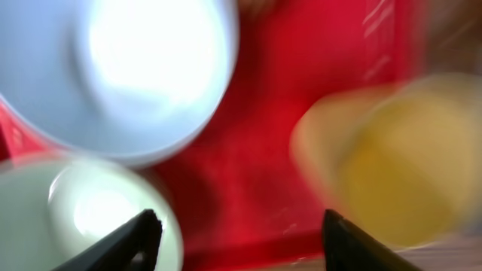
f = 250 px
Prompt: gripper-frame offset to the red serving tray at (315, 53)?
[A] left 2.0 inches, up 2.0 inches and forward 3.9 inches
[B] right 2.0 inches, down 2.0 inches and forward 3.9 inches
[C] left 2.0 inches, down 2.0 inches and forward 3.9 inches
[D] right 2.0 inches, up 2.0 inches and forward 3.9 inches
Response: [D]

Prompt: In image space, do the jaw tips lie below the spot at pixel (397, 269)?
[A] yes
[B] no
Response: [B]

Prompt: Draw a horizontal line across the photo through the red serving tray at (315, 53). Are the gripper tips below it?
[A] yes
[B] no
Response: [A]

